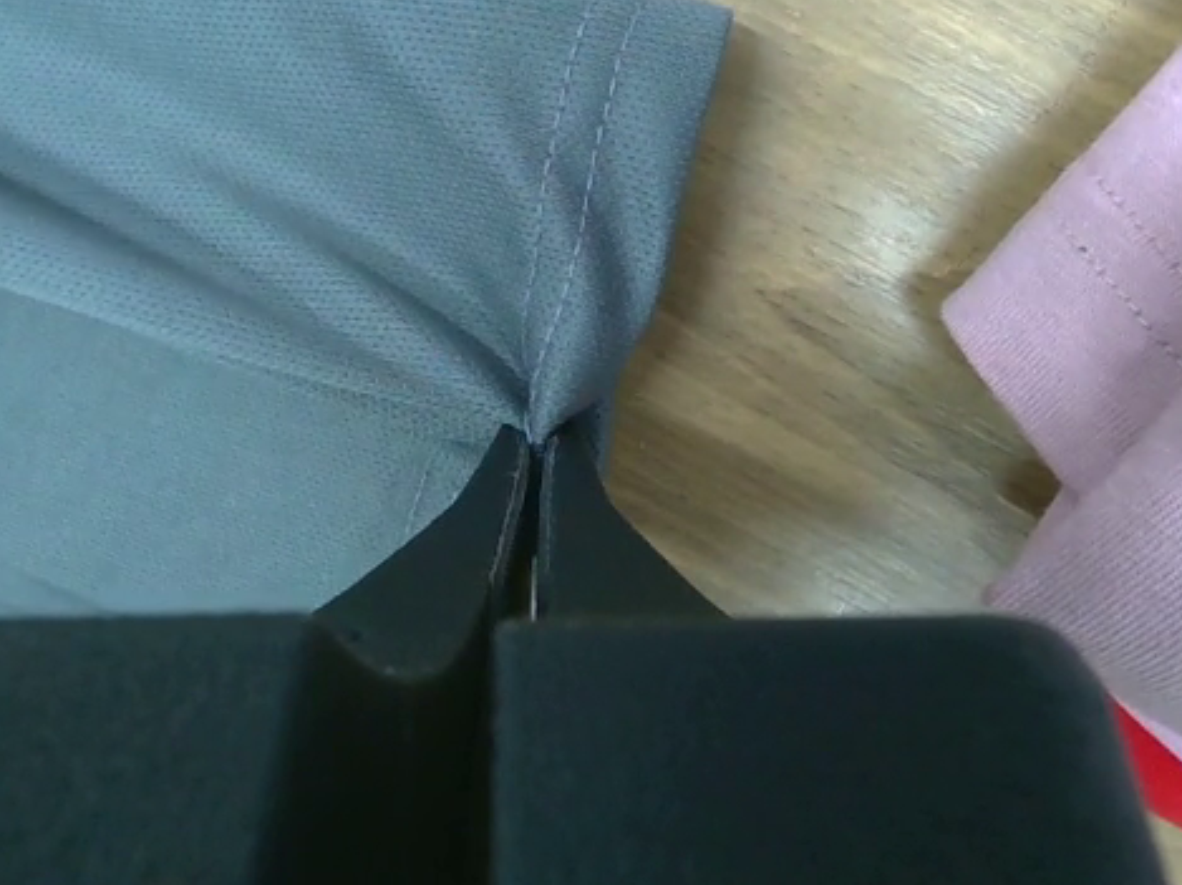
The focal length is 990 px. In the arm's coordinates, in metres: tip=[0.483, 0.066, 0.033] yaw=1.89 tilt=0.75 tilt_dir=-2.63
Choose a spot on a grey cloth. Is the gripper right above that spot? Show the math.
Grey cloth: at (197, 205)
Spot straight below the gripper: (560, 420)
Offset right in the picture ≈ -0.058 m
Offset up in the picture ≈ 0.035 m
Picture right, in the arm's axes = (cos(yaw), sin(yaw)) = (cos(1.89), sin(1.89)) = (-0.314, 0.949)
Picture up, in the arm's axes = (-sin(yaw), cos(yaw)) = (-0.949, -0.314)
Move = offset right × picture right + offset up × picture up = -0.058 × (-0.314, 0.949) + 0.035 × (-0.949, -0.314) = (-0.015, -0.066) m
New position = tip + move = (0.483, 0.066) + (-0.015, -0.066) = (0.468, 0.000) m
Length of the move = √((-0.015)² + (-0.066)²) = 0.068 m
Lined up (within 0.02 m)? 0.068 ≥ 0.02, so no
